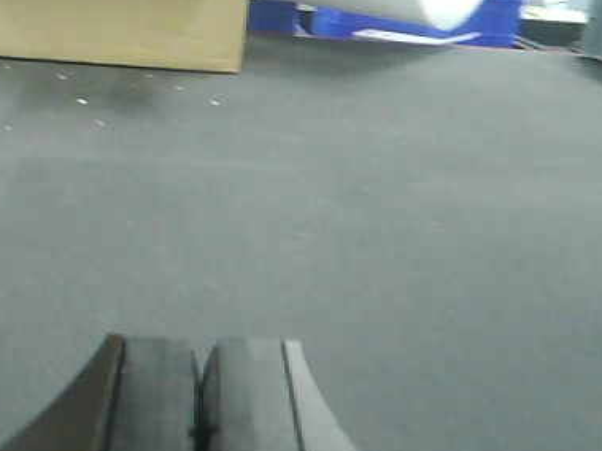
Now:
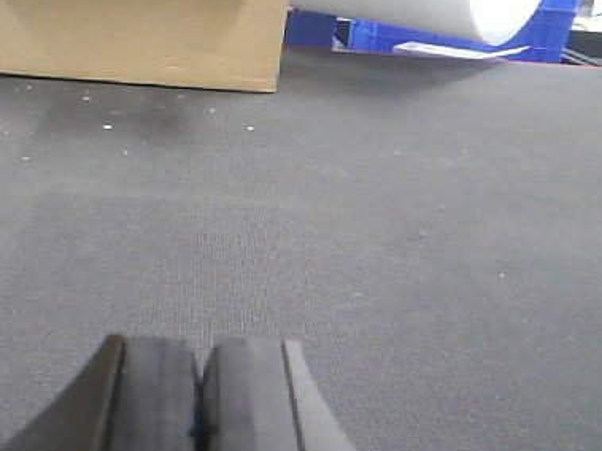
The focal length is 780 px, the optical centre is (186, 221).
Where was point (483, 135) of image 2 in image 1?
[428, 110]
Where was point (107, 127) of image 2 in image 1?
[82, 102]
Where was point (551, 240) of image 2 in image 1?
[480, 195]
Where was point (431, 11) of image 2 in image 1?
out of view
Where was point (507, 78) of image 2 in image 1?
[454, 60]
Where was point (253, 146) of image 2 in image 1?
[217, 119]
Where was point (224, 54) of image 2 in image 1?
[191, 37]
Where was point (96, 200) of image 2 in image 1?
[74, 163]
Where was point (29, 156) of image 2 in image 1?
[11, 127]
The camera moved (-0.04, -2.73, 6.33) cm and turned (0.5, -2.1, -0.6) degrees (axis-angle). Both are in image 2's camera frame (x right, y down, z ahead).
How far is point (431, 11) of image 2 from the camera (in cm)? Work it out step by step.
Same point in image 1: out of view, so can't triangulate
Depth ≈ 105.9 cm
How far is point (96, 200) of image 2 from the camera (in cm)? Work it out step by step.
Same point in image 1: (74, 163)
Lens distortion: small
With the camera's turn undone = (74, 163) rotated by (-0.5, 2.1, 0.6) degrees = (104, 169)
Disparity in y = 169 - 200 = -31 px
Pixels from centre = 169 - 221 = -52 px
Depth = (focal length · move down - pixels from centre · move ahead) / disparity = (780 · (-2.73) - (-52) · 6.33) / (-31) = (-2129.4 - (-329.16)) / (-31) = -1800.24 / (-31) = 58.1 cm
